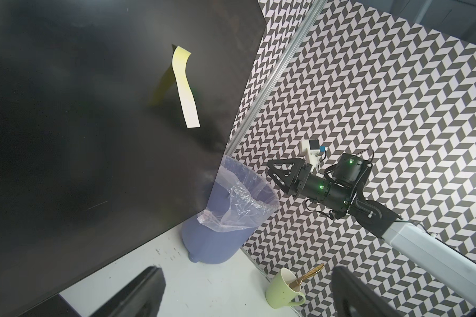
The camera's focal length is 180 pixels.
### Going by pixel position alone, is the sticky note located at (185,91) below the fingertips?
no

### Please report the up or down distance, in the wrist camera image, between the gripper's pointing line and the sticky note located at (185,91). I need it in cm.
up 7.1 cm

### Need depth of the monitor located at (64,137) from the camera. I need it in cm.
12.7 cm

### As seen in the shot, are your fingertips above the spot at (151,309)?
yes

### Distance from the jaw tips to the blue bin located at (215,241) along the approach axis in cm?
29.7 cm

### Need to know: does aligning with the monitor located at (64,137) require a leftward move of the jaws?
yes

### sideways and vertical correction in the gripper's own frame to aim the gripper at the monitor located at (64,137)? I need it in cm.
left 12.2 cm, then up 4.9 cm

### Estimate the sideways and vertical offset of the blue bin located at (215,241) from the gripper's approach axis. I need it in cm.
left 5.3 cm, then down 31.3 cm

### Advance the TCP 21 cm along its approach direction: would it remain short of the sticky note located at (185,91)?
no

